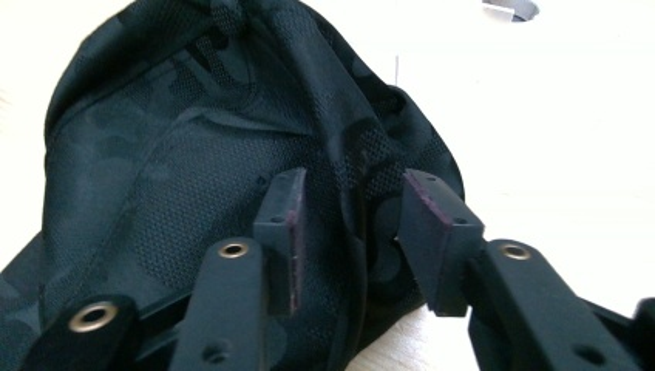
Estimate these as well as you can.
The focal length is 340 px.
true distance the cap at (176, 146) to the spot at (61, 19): 30 cm.
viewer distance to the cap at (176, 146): 13 cm.
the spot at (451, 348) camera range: 15 cm.
